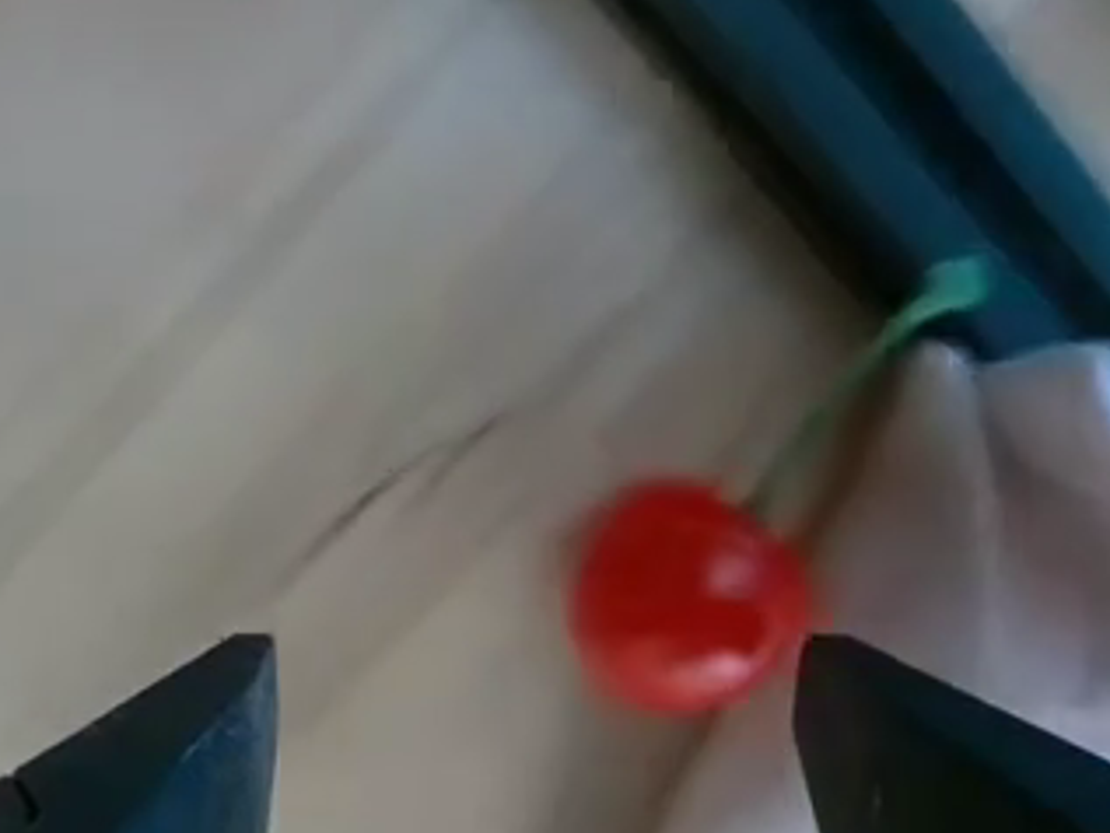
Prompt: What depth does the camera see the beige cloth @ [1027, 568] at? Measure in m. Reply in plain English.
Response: Along the camera's viewing axis, the beige cloth @ [1027, 568] is 0.111 m out.

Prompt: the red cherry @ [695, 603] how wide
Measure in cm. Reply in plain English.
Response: The real width of the red cherry @ [695, 603] is roughly 2.6 cm.

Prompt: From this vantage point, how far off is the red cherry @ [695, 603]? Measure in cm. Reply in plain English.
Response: Seen from the camera, the red cherry @ [695, 603] lies at a depth of 12.5 cm.

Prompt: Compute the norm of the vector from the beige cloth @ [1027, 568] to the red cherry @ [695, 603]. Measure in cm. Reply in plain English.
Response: A string stretched from the beige cloth @ [1027, 568] to the red cherry @ [695, 603] would measure 3.3 cm.

